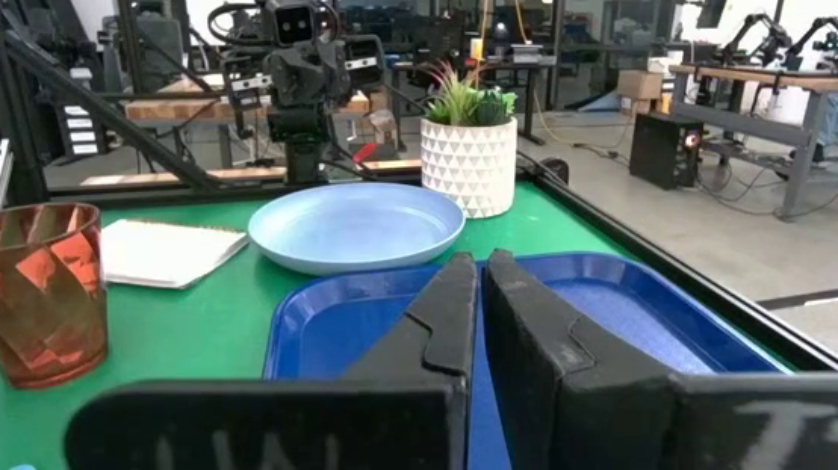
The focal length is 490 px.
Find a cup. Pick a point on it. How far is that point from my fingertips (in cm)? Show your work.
Where the fingertips would meet: pixel (488, 278), depth ≈ 10.9 cm
Cup: pixel (31, 274), depth ≈ 31.3 cm
Forward = object depth − fingertip depth = 31.3 − 10.9 = 20.4 cm
Right of the fingertips ≈ -27.4 cm
Down from the fingertips ≈ 3.3 cm
Distance = √(forward² + right² + down²) = √(20.4² + (-27.4)² + 3.3²) = 34.3 cm
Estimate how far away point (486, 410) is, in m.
0.331
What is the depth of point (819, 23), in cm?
312.0
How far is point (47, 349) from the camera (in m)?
0.333
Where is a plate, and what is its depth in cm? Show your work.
Position in the image: (338, 228)
Opposite edges: (250, 237), (462, 216)
Apparent size = √((462 − 250)² + (237 − 216)²) = 213 px
Actual size ≈ 23.9 cm
Distance from the camera = focal length × actual size ÷ apparent size = 490 × 23.9 ÷ 213 = 55.0 cm
